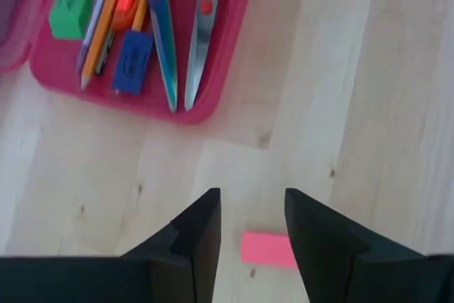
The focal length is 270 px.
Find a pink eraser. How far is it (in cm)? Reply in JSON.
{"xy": [269, 249], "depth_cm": 17.5}
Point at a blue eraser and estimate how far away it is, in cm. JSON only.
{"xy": [130, 61], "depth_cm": 20.6}
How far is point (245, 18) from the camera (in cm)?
20.5
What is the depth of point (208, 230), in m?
0.08
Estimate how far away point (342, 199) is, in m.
0.18
